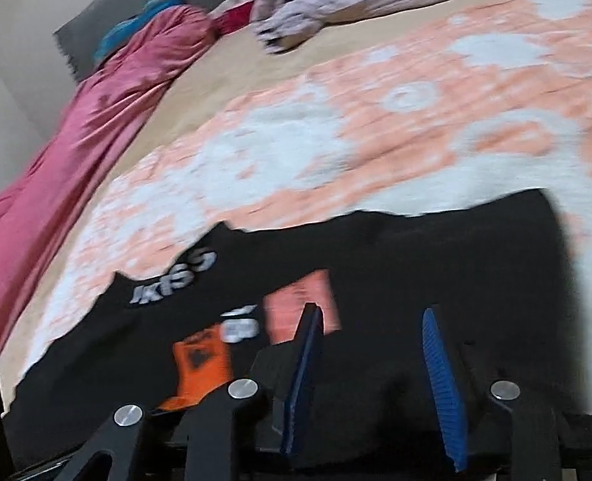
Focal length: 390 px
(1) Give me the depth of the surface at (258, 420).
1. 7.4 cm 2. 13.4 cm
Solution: 1.
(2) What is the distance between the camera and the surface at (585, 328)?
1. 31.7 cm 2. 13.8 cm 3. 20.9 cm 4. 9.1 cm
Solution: 2.
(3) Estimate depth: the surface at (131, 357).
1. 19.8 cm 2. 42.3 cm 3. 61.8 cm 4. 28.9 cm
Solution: 4.
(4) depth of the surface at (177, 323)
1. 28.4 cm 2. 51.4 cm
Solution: 1.
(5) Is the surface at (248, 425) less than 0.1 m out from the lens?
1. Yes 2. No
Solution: 1.
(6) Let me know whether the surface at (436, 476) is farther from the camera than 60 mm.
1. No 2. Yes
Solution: 2.
